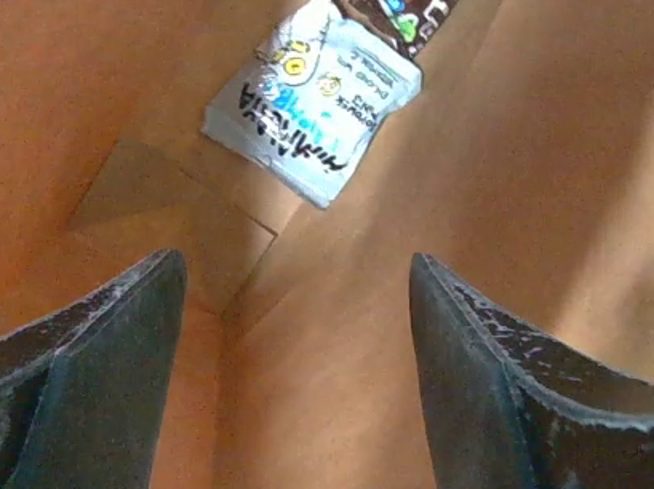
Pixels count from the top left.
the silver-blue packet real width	2.8 inches.
